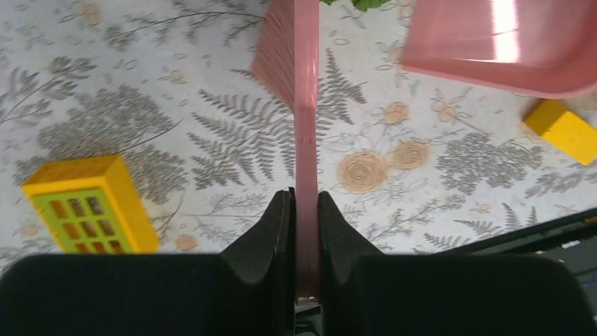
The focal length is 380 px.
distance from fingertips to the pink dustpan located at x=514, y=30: 20 cm
